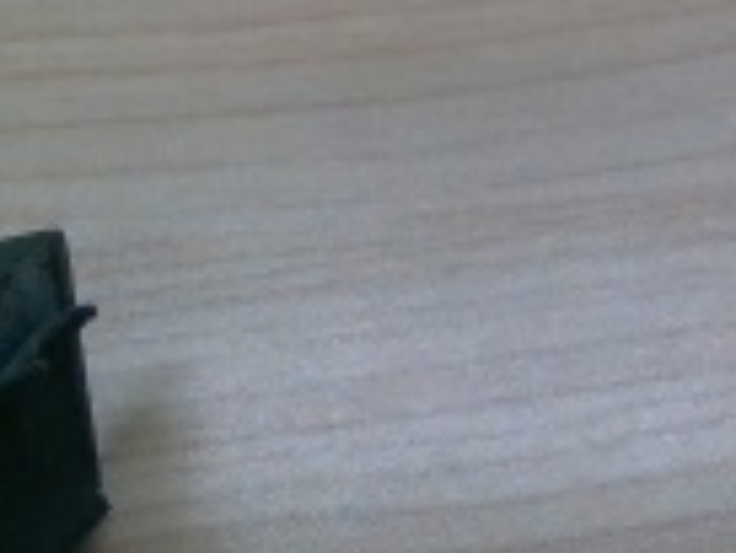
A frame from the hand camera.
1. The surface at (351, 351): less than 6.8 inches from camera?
yes
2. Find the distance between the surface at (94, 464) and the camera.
roughly 3.8 inches
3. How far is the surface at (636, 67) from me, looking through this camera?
roughly 4.3 inches
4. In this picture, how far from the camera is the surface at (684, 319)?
roughly 3.9 inches
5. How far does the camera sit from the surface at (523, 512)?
roughly 3.7 inches
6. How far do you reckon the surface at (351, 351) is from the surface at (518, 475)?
roughly 0.7 inches
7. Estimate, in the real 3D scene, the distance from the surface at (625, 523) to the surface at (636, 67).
roughly 1.7 inches
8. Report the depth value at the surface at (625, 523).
roughly 3.7 inches
